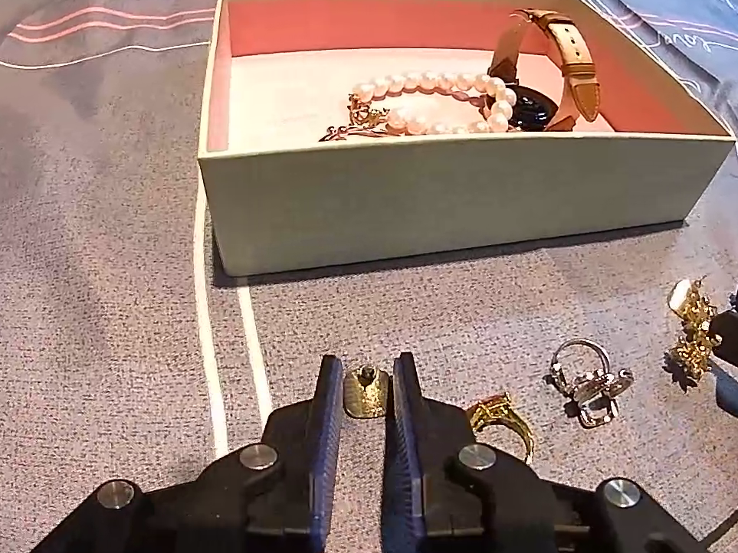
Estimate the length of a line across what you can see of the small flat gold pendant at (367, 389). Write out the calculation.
Actual size: about 1.5 cm
Edge pixels: (367, 365), (367, 419)
Size in pixels = 419 - 365 = 54 px
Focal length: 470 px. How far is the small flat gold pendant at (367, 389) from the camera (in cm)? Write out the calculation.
Distance from the camera = focal length * actual size / size in pixels = 470 * 1.5 / 54 = 13.1 cm
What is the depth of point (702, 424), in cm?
12.0
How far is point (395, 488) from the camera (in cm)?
10.7
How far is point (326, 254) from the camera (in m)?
0.14
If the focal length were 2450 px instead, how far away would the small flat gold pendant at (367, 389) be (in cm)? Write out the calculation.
Distance from the camera = focal length * actual size / size in pixels = 2450 * 1.5 / 54 = 68.1 cm
